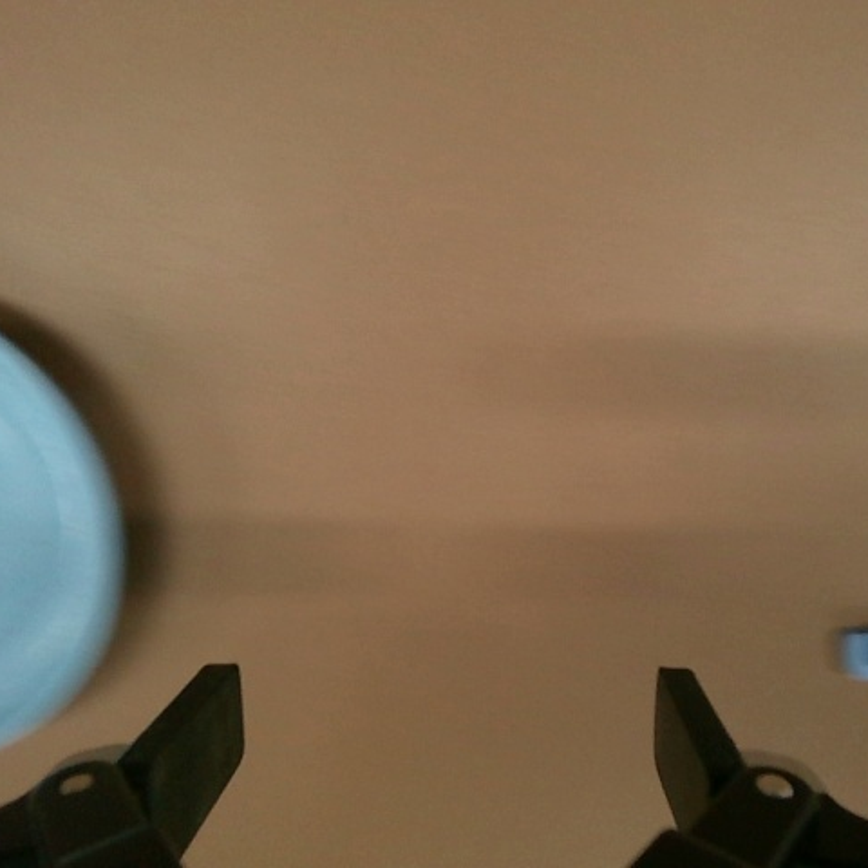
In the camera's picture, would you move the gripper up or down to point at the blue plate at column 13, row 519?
up

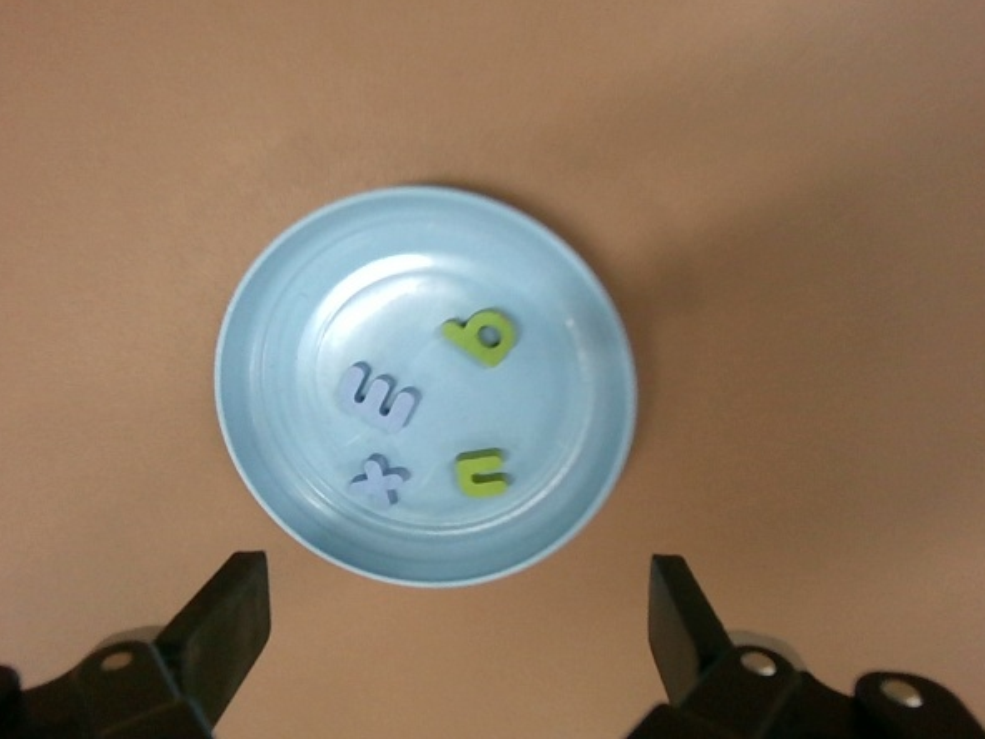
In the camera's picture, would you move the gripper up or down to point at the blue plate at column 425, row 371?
up

